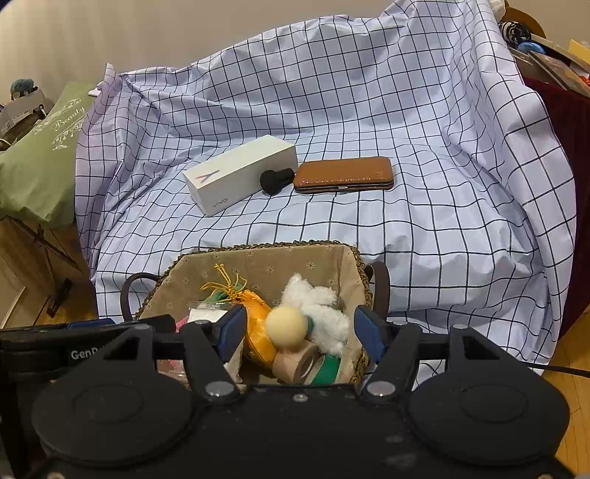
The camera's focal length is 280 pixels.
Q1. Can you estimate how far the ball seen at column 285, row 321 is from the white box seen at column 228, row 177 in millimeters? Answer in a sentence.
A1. It's about 256mm.

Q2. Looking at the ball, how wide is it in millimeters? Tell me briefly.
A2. 39mm, roughly.

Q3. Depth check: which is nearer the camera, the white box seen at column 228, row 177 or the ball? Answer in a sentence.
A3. The ball is in front.

